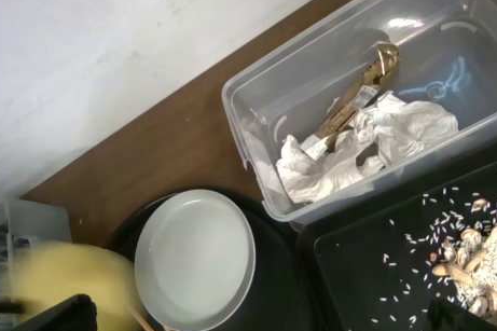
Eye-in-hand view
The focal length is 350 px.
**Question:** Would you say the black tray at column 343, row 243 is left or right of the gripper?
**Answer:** right

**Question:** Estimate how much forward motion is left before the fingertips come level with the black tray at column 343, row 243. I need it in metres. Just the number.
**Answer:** 0.271

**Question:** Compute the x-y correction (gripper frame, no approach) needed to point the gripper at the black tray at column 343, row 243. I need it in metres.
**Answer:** right by 0.097, down by 0.157

